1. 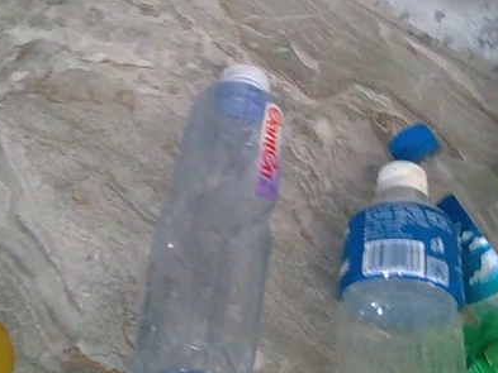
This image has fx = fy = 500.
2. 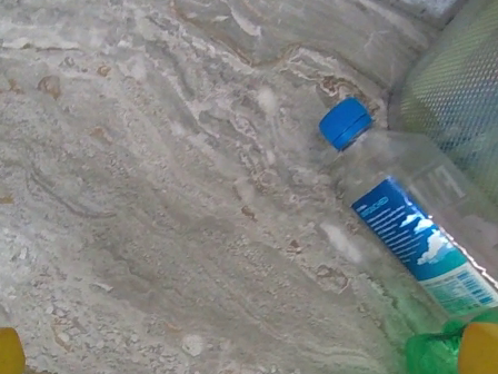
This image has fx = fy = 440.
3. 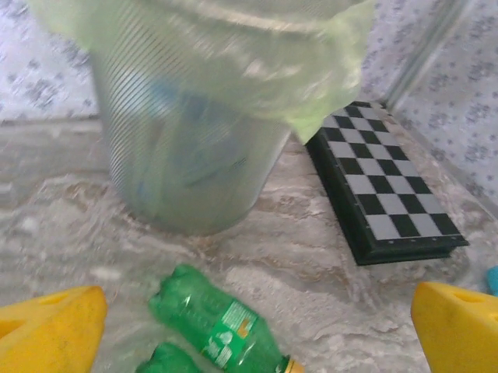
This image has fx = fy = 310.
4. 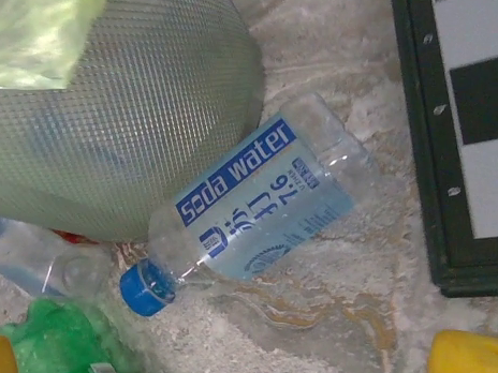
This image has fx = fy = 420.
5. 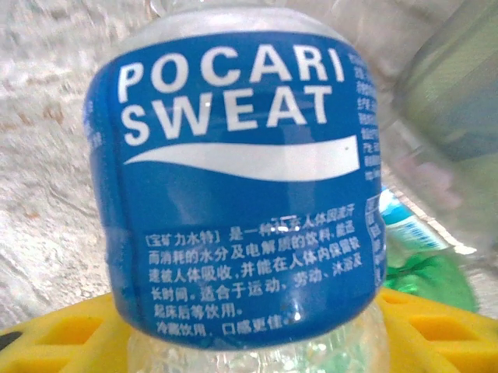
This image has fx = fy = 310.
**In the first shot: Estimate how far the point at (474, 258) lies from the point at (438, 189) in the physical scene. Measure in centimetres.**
4.7

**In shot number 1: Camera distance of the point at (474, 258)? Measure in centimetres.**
29.2

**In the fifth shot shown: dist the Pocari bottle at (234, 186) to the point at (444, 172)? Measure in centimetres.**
21.0

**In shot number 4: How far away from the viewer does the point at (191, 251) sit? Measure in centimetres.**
21.7

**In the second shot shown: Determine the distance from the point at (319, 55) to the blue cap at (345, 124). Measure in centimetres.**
10.3

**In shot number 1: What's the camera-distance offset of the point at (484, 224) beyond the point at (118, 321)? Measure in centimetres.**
6.2

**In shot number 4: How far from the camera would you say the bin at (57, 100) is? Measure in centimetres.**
18.9

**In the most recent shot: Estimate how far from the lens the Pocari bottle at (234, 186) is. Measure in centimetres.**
5.4

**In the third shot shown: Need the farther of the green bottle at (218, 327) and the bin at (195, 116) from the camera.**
green bottle

